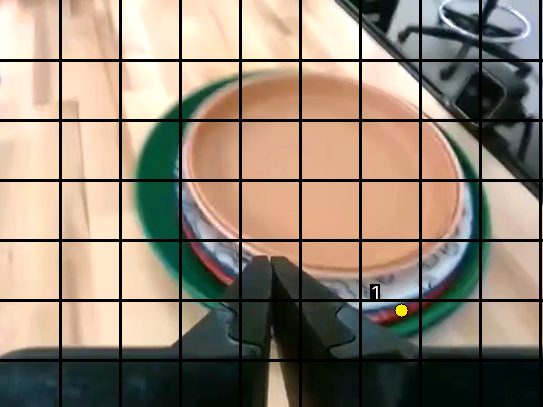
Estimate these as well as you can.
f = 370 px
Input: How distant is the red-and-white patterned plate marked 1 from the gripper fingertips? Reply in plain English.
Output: 5.3 inches.
